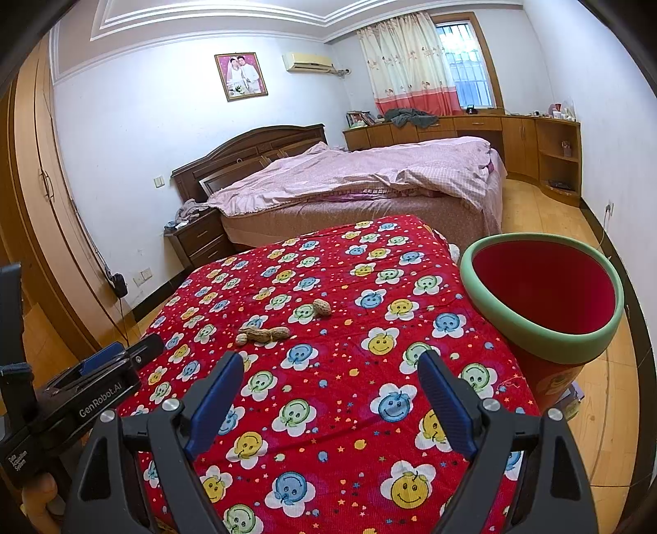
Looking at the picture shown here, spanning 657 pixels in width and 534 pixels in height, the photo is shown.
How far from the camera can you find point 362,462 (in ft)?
0.497

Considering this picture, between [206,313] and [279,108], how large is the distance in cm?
300.7

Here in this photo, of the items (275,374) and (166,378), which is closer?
(275,374)

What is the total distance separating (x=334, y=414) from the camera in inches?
7.62

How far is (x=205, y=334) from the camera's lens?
1.124 ft

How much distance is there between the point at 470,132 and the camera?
7.458 feet

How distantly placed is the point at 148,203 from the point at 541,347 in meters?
2.418

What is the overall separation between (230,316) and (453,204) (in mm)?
818

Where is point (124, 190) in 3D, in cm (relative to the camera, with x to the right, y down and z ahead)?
(-170.2, -79.2, 146.6)

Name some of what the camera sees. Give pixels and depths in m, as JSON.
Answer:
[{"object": "red bin", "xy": [542, 288], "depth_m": 0.315}]

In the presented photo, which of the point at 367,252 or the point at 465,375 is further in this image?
the point at 367,252

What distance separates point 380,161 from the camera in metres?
1.560

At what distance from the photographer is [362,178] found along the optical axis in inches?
42.94

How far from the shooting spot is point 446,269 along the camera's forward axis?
31.1 cm

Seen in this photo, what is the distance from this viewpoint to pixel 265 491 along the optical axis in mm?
142

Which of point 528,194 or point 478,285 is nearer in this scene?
point 478,285

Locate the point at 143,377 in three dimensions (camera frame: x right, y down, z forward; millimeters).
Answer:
(-289, 143, 295)

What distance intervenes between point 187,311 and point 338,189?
0.951 m
